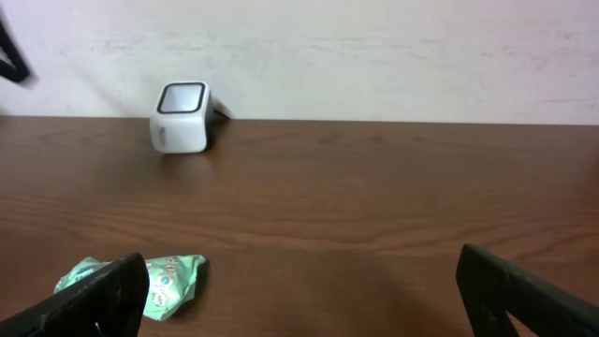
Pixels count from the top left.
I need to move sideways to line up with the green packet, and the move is 10 cm left.
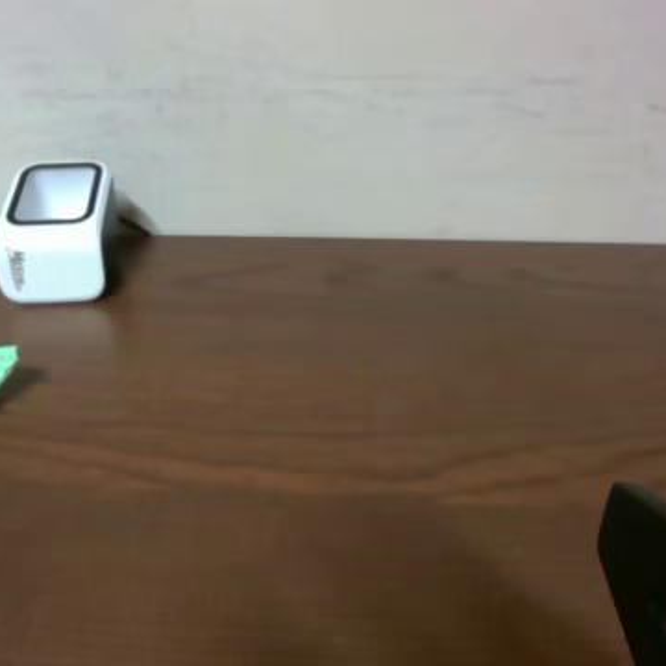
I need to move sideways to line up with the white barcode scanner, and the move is 18 cm left.
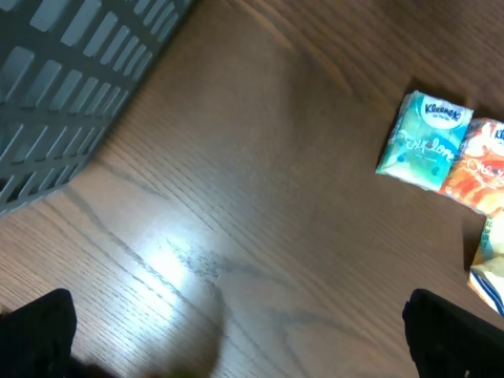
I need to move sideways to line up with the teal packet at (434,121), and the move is 16 cm right.
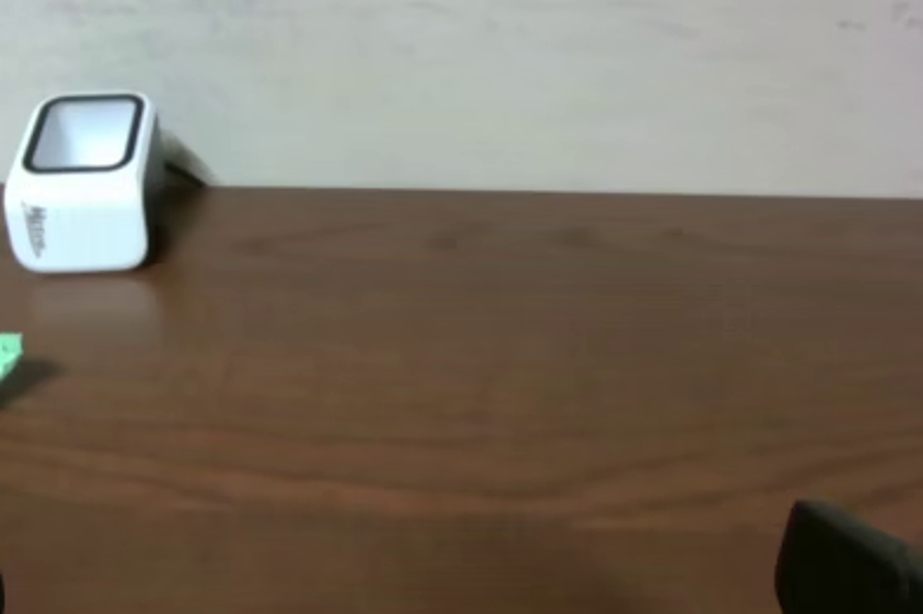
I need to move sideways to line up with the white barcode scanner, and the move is 18 cm left.
